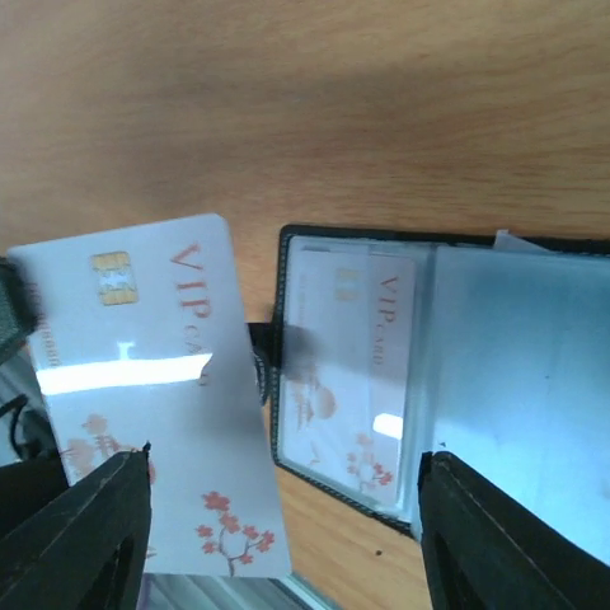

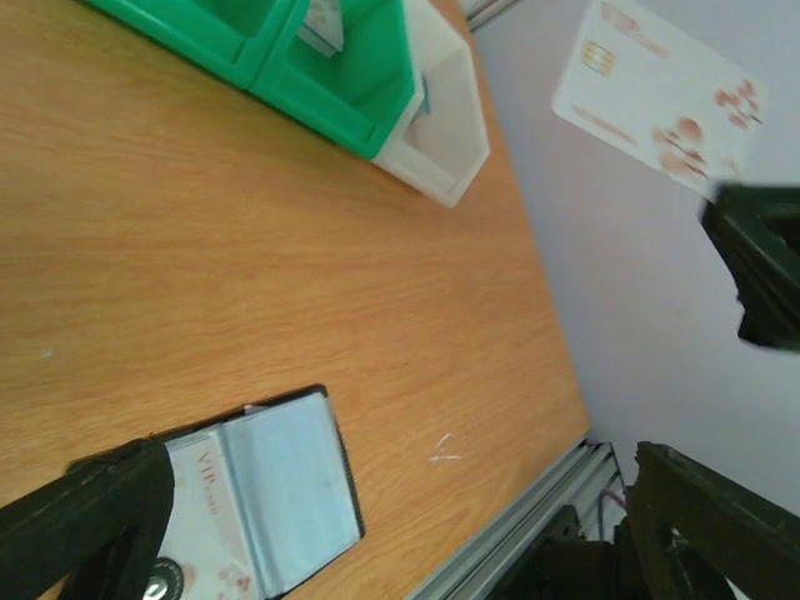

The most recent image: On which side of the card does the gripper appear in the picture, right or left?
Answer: Left
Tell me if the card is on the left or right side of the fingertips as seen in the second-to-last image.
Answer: Left
